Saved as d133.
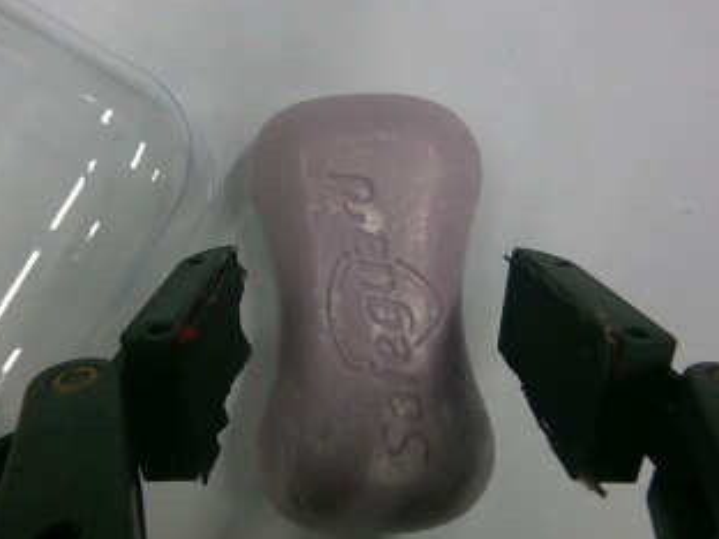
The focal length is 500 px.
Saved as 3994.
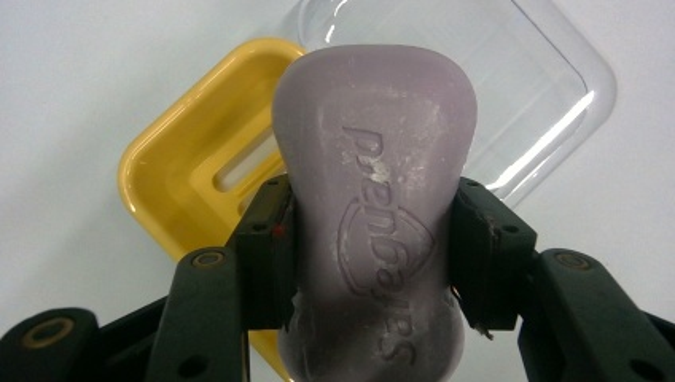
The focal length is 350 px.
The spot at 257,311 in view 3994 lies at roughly 7.3 centimeters from the camera.
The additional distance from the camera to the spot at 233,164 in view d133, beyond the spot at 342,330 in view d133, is 3.2 centimeters.
